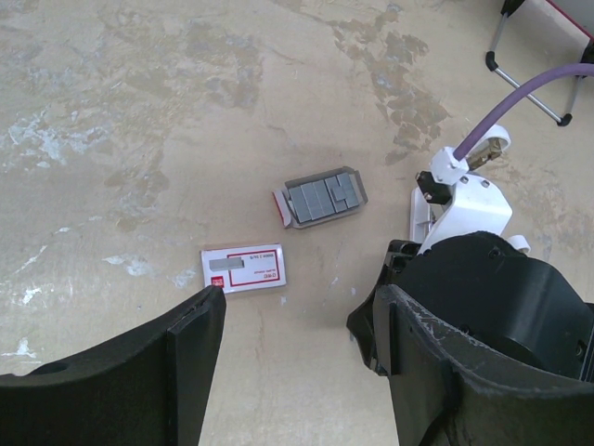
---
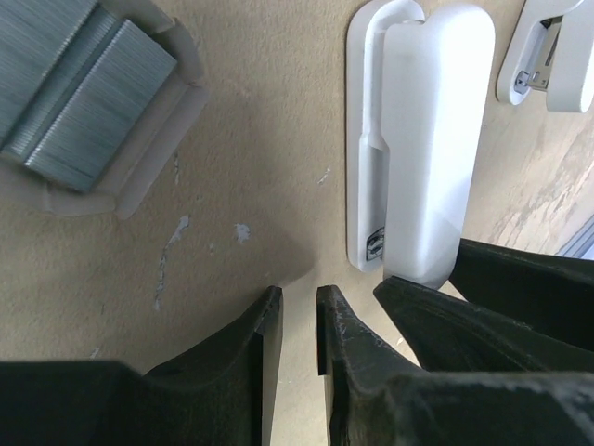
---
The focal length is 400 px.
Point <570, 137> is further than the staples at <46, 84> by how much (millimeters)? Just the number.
236
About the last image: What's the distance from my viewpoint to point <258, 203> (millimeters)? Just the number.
129
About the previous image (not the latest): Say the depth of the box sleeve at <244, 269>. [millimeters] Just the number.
338
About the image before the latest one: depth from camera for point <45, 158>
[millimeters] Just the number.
320
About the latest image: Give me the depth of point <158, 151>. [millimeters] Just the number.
101
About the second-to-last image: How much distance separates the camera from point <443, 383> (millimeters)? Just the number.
73
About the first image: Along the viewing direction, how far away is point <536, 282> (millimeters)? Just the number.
147
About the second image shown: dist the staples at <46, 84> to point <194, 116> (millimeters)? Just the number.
34
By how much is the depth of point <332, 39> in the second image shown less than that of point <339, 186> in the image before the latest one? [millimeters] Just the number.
268
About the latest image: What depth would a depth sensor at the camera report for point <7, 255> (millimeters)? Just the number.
90
